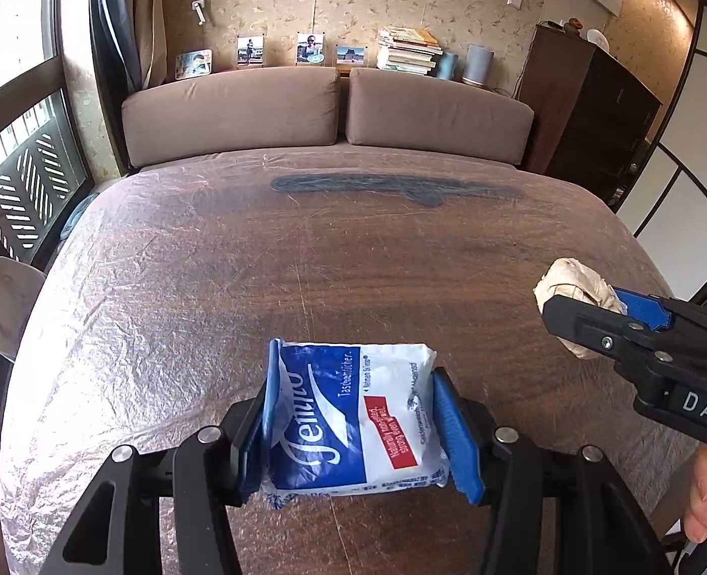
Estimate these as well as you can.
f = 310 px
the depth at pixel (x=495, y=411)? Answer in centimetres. About 15.0 cm
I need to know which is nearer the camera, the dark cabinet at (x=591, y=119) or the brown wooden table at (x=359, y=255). The brown wooden table
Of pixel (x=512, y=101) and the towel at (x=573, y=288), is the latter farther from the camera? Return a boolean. False
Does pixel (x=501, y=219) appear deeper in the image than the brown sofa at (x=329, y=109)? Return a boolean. False
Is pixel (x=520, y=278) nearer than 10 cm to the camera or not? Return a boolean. False
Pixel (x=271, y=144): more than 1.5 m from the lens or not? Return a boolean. False
